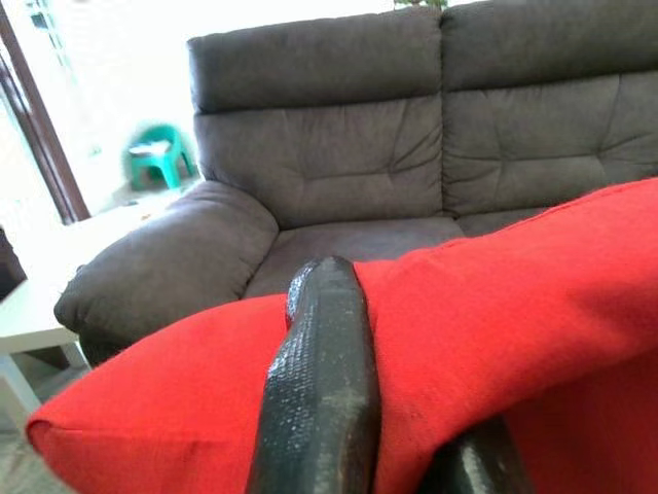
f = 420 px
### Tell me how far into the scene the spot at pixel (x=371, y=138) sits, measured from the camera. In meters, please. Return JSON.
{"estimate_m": 1.034}

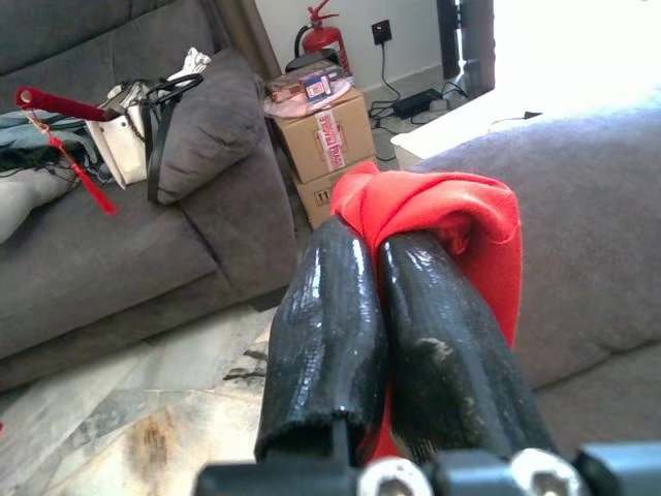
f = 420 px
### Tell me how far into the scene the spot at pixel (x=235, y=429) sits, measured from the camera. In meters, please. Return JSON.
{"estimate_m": 0.896}

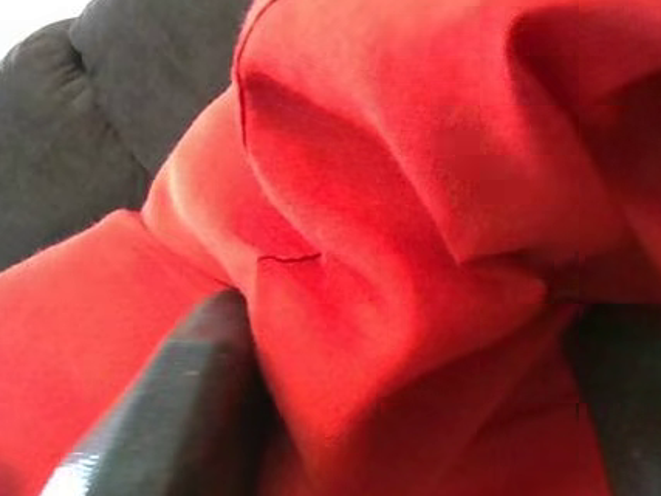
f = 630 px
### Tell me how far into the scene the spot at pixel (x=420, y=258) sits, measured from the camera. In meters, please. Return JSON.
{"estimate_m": 0.067}

